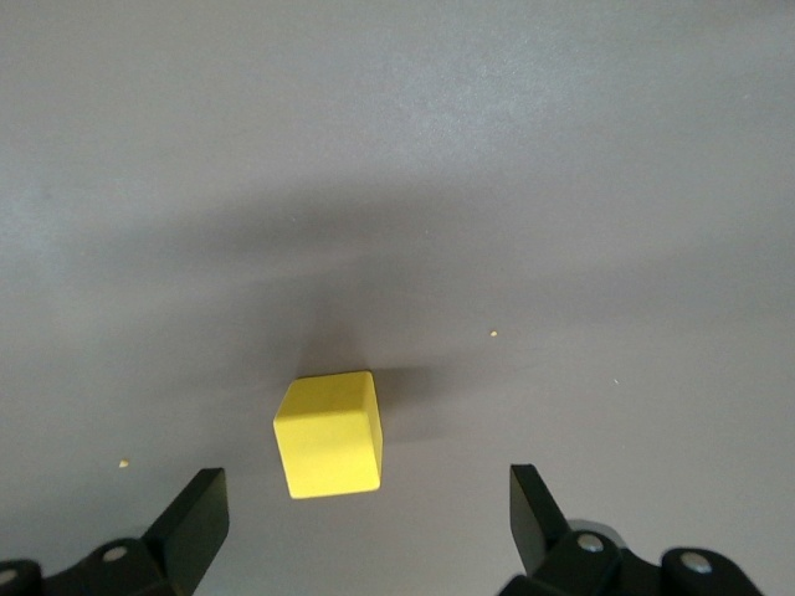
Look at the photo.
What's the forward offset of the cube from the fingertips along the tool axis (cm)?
8.0
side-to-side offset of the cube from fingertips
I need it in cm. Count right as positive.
-2.5
